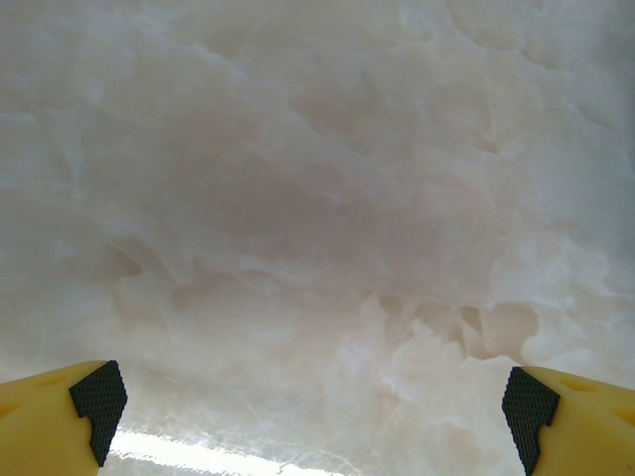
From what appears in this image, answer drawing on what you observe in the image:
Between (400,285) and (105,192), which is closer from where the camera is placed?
(105,192)

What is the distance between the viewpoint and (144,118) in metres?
0.127

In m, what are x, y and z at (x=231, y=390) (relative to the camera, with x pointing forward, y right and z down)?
(0.136, -0.028, 0.052)

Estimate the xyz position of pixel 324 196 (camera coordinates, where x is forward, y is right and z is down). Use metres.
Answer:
(0.143, 0.005, -0.016)

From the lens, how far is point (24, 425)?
0.065 metres

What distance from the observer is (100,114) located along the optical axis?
123mm

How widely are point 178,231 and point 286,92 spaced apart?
6.1 cm

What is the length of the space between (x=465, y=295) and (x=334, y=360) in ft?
0.198

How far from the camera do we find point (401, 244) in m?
0.151

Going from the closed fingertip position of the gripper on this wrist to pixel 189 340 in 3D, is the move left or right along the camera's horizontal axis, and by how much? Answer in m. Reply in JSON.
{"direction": "left", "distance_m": 0.042}

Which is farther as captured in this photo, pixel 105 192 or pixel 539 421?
pixel 105 192

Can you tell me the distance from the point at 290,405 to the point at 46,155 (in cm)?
11.6

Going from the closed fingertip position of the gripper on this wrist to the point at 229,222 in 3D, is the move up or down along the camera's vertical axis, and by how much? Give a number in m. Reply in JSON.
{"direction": "up", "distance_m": 0.041}

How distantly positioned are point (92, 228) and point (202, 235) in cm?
3.4

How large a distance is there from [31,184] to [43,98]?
2.7cm

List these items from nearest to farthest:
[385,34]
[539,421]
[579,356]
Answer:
[539,421] < [385,34] < [579,356]

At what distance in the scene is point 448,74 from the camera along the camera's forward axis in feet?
0.505

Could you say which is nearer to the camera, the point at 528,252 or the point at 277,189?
the point at 277,189

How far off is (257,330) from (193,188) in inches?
2.11

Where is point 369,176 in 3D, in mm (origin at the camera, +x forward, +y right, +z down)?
(147, 22, -25)

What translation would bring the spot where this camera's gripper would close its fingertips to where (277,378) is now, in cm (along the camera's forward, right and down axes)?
(4.6, -1.3, 1.5)

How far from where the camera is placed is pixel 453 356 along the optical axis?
158 millimetres

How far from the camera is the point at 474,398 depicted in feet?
0.530

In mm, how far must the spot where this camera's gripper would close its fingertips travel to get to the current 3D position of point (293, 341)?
48

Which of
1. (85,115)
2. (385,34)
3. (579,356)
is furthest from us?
(579,356)

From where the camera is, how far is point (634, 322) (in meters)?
0.183

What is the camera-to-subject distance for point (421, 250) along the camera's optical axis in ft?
0.502
